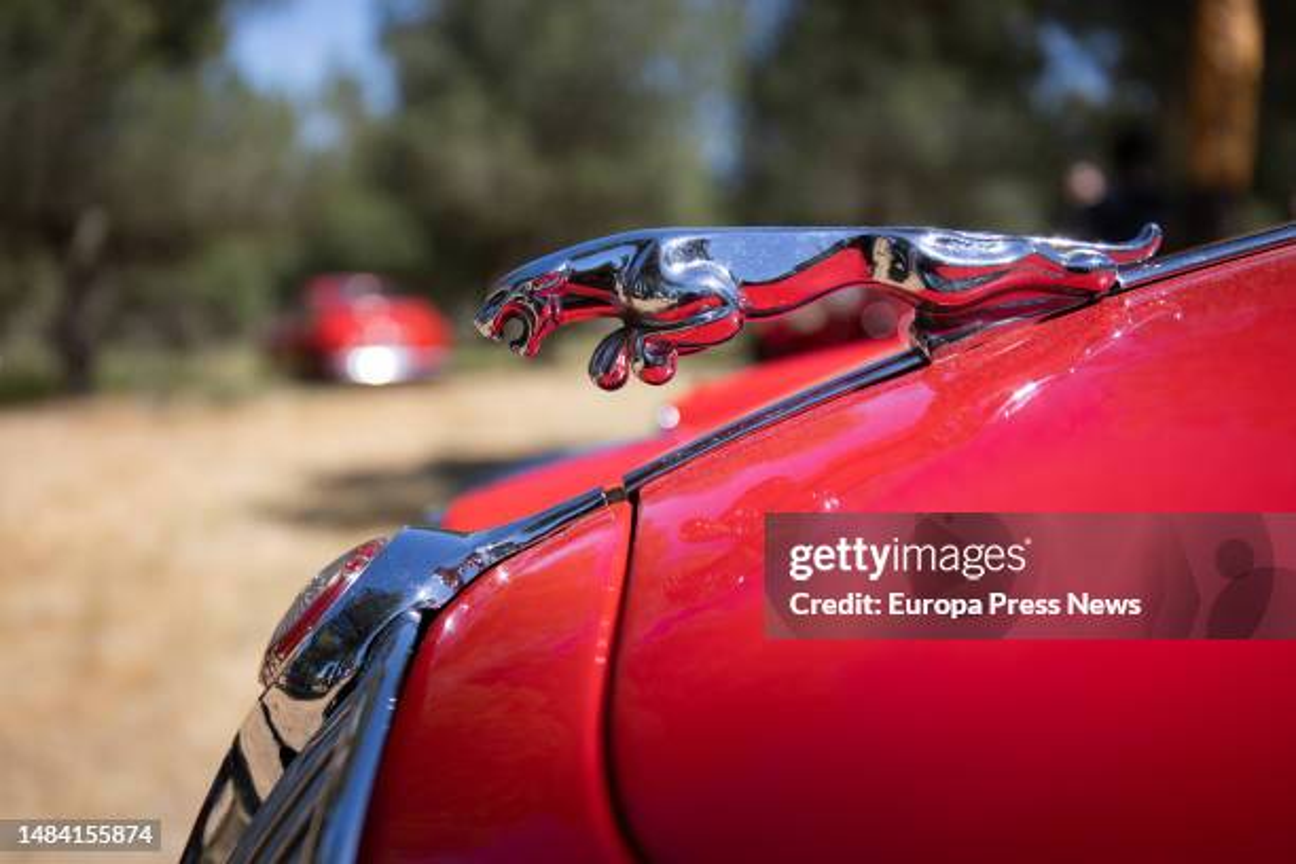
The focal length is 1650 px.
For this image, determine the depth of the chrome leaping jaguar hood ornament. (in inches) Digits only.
18.5
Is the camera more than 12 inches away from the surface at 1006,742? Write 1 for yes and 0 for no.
1
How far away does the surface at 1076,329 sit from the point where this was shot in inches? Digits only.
18.9
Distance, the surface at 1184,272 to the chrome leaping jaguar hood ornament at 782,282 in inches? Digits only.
4.7
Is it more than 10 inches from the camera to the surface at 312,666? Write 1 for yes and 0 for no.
1
